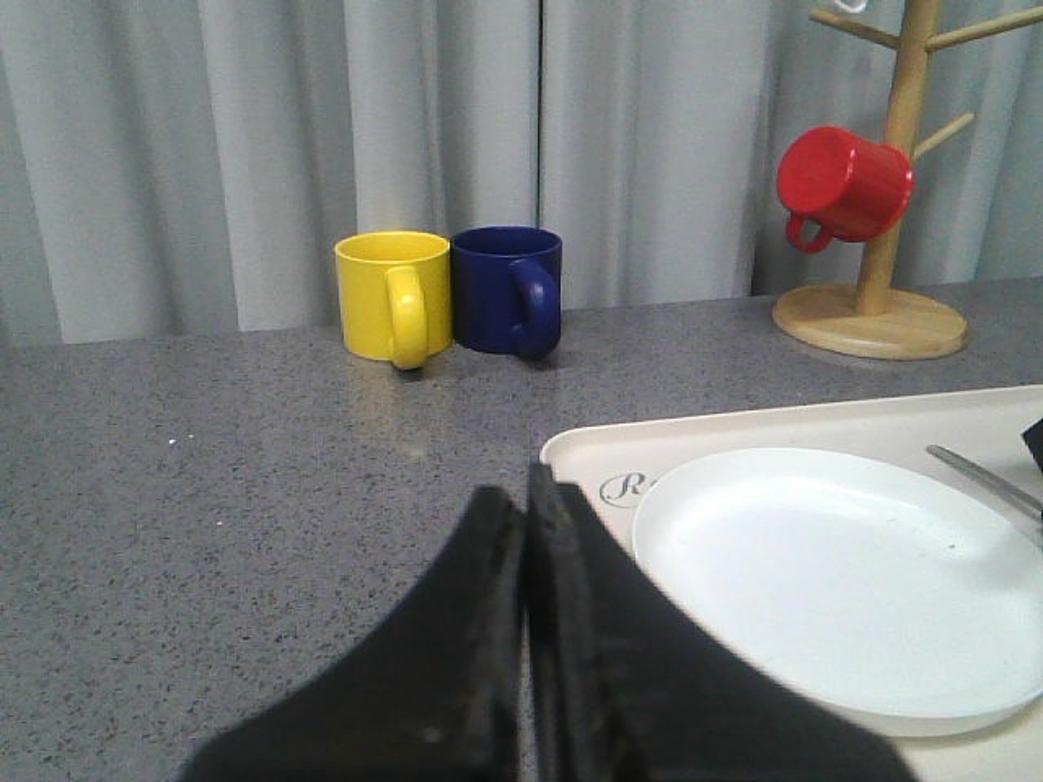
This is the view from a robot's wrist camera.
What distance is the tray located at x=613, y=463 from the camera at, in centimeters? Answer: 47.5 cm
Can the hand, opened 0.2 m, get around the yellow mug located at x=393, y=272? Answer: yes
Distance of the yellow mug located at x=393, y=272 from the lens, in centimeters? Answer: 57.9 cm
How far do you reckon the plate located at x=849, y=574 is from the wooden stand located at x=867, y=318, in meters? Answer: 0.336 m
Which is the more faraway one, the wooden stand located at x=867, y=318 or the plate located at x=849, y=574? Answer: the wooden stand
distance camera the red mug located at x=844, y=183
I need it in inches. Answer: 21.8 in
